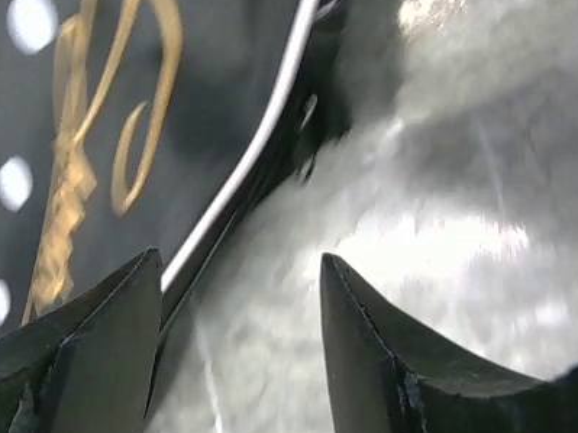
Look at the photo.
More than 81 mm between the camera and the spot at pixel (x=162, y=254)?
A) No
B) Yes
B
How far apart, point to point, are the spot at pixel (x=242, y=126) and the spot at pixel (x=52, y=38)?
A) 337 mm
B) 35 mm
C) 75 mm
D) 159 mm
C
Tell me how far into the scene the spot at pixel (x=113, y=6) sits, measured from the camera.
A) 334 mm
B) 165 mm
B
Let me know the depth of the spot at pixel (x=242, y=126).
A) 163 mm
B) 298 mm
A
Quick one: the spot at pixel (x=265, y=393) or the spot at pixel (x=145, y=398), which is farther out from the camera?
A) the spot at pixel (x=145, y=398)
B) the spot at pixel (x=265, y=393)
B
Could you check which is nearer to the camera, the spot at pixel (x=36, y=261) or the spot at pixel (x=52, y=38)?
A) the spot at pixel (x=36, y=261)
B) the spot at pixel (x=52, y=38)
B
Determine the distance from the spot at pixel (x=113, y=6) to the spot at pixel (x=145, y=398).
A) 224 mm
B) 112 mm
B
